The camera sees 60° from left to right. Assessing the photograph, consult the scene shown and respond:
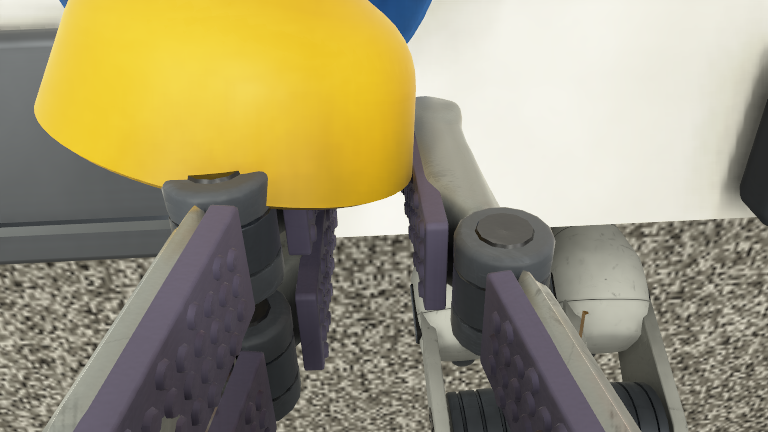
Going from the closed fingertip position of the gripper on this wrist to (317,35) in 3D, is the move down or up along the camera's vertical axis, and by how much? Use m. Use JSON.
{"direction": "up", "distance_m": 0.017}

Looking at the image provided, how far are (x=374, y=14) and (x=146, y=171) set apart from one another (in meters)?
0.043

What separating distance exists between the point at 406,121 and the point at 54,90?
5.2 cm

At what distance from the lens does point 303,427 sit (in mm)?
1705

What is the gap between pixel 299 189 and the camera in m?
0.093

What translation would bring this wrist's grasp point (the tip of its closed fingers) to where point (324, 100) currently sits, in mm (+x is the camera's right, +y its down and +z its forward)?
(-4, -8, -41)

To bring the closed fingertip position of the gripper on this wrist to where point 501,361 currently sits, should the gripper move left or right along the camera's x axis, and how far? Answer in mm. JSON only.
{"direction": "right", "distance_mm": 19}

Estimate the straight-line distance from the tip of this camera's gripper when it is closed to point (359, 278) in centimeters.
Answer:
131.5

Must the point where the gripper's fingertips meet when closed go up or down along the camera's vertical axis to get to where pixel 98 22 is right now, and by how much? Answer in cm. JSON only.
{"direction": "up", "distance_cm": 1.8}

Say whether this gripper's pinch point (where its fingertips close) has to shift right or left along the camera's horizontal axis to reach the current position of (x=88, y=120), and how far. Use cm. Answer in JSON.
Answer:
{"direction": "left", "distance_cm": 3.6}

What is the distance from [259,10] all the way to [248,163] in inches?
0.81

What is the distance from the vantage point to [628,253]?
71.4cm

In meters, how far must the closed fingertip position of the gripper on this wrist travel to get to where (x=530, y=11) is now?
0.118

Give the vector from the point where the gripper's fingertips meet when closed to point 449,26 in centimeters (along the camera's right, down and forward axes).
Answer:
(2.5, -5.5, 8.9)

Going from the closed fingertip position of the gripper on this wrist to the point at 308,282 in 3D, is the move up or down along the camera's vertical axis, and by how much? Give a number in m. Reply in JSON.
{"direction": "down", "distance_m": 0.019}

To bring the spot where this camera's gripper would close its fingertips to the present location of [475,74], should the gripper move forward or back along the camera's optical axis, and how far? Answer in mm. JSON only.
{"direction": "forward", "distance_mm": 99}

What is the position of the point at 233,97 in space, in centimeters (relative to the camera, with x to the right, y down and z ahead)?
(-2.0, -1.5, 8.7)

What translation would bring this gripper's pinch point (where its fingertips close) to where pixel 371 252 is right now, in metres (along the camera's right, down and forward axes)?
(-0.023, 0.084, 1.268)

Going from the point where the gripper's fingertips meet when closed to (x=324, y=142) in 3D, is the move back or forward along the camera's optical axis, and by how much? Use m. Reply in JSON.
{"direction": "back", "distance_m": 0.040}

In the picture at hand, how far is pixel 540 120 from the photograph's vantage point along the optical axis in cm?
24.2
